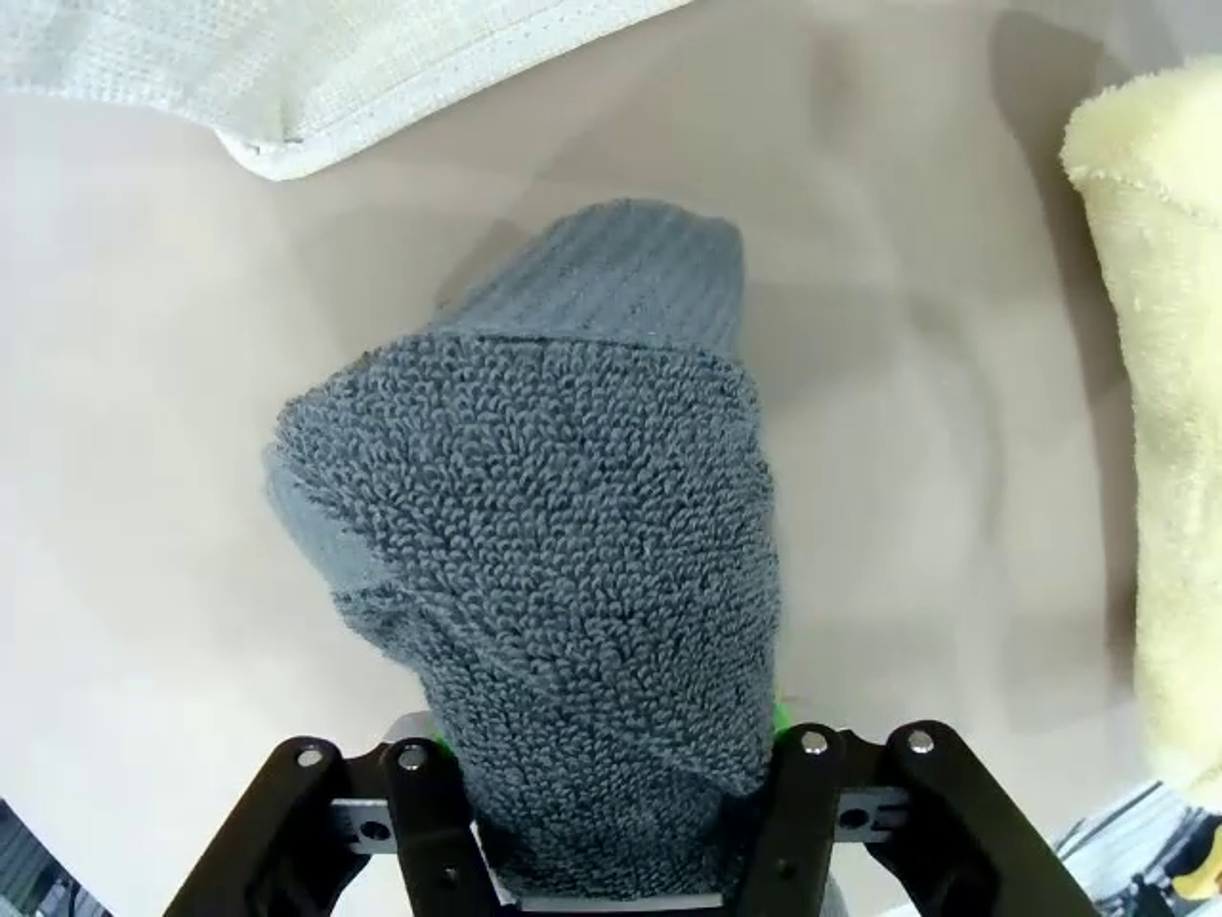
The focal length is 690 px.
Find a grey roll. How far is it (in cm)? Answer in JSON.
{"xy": [554, 554], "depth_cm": 8.7}
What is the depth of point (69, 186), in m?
0.131
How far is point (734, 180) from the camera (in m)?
0.137
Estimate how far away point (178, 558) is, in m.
0.165
